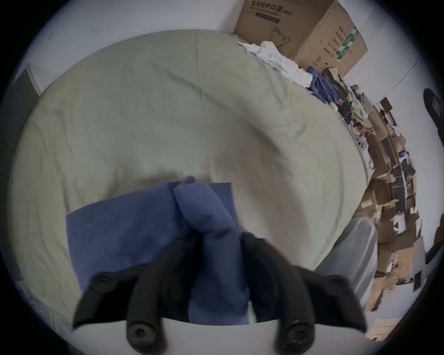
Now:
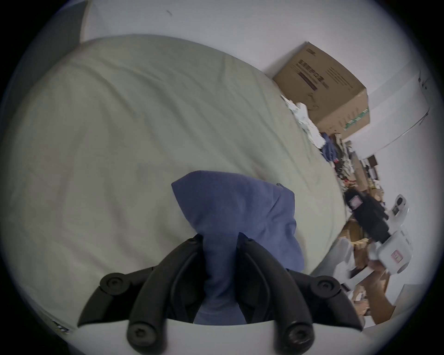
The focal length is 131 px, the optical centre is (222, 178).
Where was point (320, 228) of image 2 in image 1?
[310, 214]
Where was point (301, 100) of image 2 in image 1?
[266, 38]
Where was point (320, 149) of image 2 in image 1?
[307, 88]
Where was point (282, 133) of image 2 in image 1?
[211, 76]
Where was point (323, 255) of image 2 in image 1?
[321, 258]
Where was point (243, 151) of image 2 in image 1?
[112, 130]
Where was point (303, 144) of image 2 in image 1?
[266, 82]
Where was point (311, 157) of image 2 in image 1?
[286, 97]
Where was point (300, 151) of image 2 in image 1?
[255, 90]
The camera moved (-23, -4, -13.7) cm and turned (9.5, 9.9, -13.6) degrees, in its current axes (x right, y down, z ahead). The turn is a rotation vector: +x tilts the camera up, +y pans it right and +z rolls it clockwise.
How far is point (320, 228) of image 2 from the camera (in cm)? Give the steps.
Same point in image 1: (310, 214)
Lens distortion: too large to triangulate
Depth by eye ≈ 34.0 cm
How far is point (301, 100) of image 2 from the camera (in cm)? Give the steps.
Same point in image 1: (266, 38)
Lens distortion: too large to triangulate
Depth by eye ≈ 67.9 cm
